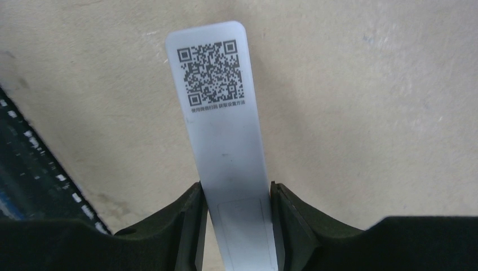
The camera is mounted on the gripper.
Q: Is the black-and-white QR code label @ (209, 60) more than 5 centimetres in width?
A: No
